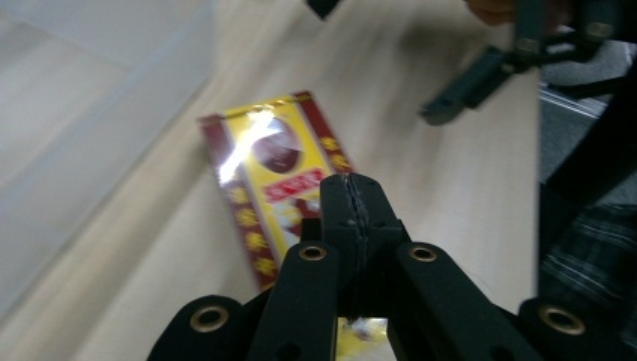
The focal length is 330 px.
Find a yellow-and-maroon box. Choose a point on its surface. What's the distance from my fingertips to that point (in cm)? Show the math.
Where the fingertips would meet: at (348, 199), depth ~ 11.2 cm
Yellow-and-maroon box: at (275, 149), depth ~ 14.6 cm
Ahead = object depth - fingertip depth = 14.6 - 11.2 = 3.4 cm
Right of the fingertips ~ -2.9 cm
Down from the fingertips ~ -2.0 cm
Straight-line distance = sqrt(ahead**2 + right**2 + down**2) = sqrt(3.4**2 + (-2.9)**2 + (-2.0)**2) = 4.9 cm
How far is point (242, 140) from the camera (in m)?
0.146
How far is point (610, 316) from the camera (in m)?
0.209
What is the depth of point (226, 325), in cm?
5.4
